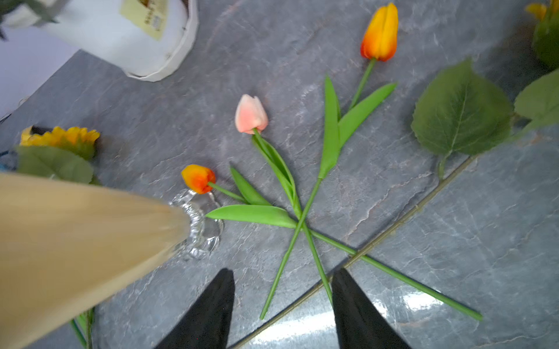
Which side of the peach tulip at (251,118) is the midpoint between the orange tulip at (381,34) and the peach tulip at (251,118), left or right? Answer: Right.
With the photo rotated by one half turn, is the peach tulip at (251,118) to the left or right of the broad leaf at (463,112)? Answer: Right.
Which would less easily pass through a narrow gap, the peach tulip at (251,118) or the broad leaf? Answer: The broad leaf.
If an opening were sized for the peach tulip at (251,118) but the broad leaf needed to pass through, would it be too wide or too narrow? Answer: Too narrow.
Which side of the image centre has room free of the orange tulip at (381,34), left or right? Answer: Left.
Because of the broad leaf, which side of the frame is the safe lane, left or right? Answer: Left.
